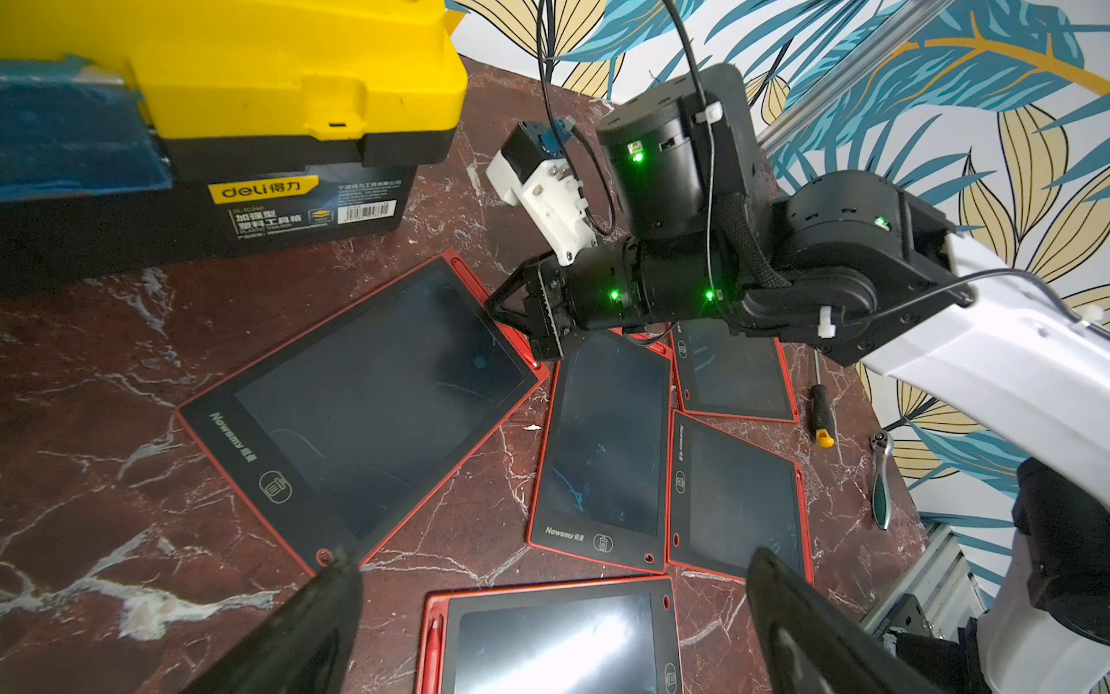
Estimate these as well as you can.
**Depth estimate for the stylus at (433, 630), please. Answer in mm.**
260

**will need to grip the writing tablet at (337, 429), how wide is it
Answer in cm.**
14.3

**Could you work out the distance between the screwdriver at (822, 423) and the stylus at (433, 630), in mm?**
540

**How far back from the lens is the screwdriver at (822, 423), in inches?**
21.3

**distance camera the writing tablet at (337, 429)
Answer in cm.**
27.0

